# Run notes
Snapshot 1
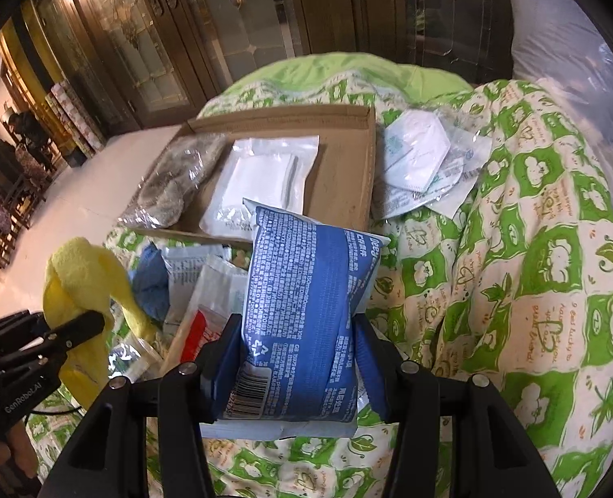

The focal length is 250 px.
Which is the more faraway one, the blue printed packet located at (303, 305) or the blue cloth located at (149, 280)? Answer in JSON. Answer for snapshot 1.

{"estimate": "blue cloth"}

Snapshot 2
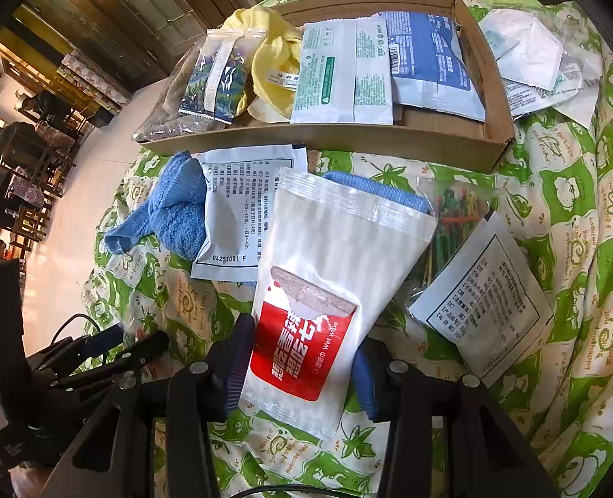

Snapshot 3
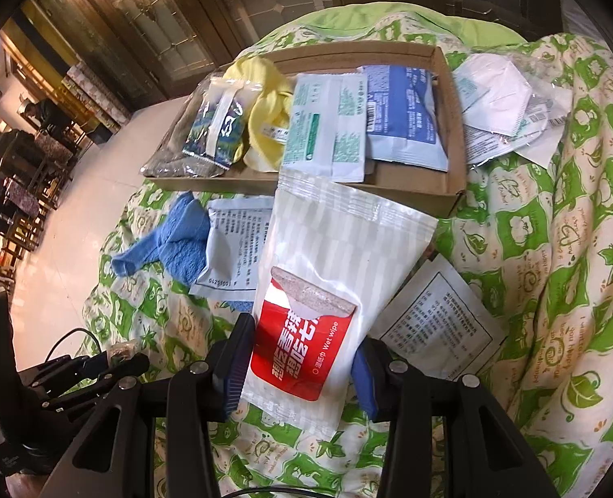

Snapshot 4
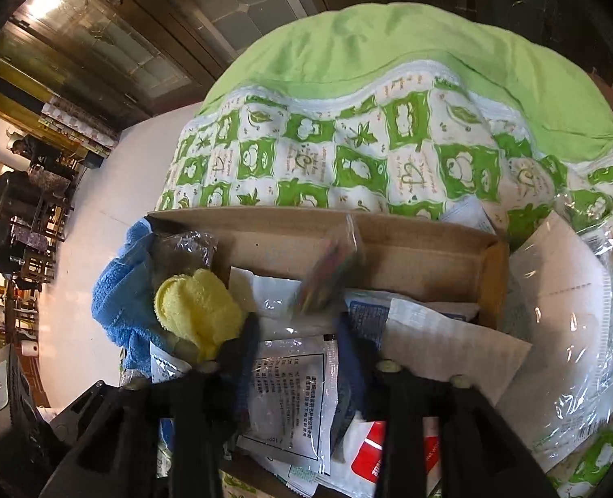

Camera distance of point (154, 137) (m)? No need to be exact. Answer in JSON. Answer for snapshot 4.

{"estimate_m": 1.30}

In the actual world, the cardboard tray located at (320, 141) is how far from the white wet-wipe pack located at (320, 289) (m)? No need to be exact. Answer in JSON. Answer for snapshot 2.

{"estimate_m": 0.09}

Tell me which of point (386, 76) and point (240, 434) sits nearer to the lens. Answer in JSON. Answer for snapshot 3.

{"estimate": "point (240, 434)"}

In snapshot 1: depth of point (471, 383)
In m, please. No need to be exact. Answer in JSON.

{"estimate_m": 0.06}

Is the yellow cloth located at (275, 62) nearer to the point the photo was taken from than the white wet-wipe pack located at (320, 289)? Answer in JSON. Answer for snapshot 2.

{"estimate": false}

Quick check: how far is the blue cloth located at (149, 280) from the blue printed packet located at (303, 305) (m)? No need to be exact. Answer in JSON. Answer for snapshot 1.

{"estimate_m": 0.18}

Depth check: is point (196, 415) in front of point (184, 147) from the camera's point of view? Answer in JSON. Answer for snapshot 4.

{"estimate": true}

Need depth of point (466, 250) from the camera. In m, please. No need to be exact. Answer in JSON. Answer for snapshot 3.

{"estimate_m": 0.16}

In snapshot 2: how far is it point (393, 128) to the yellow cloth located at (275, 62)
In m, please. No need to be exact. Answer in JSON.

{"estimate_m": 0.11}

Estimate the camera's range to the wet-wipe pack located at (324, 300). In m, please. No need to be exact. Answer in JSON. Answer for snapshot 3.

{"estimate_m": 0.10}

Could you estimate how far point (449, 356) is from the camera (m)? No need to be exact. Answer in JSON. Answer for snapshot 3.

{"estimate_m": 0.13}

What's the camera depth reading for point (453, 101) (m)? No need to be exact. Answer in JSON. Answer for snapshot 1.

{"estimate_m": 0.24}

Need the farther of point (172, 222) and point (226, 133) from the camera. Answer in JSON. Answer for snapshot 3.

{"estimate": "point (226, 133)"}

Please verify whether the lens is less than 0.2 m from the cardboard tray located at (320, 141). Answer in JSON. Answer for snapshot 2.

{"estimate": true}

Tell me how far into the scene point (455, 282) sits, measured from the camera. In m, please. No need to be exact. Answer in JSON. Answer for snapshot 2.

{"estimate_m": 0.11}

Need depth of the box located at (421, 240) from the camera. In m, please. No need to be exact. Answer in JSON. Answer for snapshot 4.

{"estimate_m": 0.13}

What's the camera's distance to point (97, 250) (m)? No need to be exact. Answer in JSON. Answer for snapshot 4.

{"estimate_m": 1.29}

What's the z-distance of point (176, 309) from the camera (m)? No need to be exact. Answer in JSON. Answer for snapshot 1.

{"estimate_m": 0.20}

